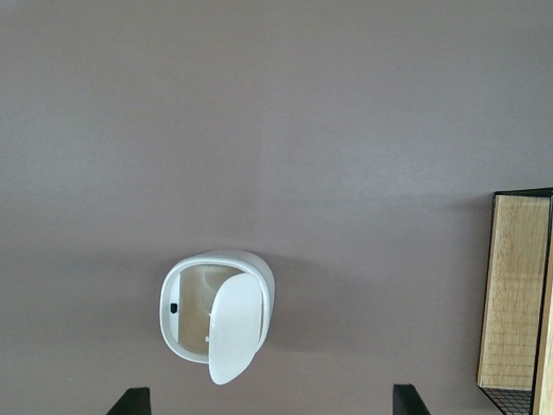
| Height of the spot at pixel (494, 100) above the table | 0 mm |
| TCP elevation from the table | 472 mm |
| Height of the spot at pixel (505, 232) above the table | 22 mm |
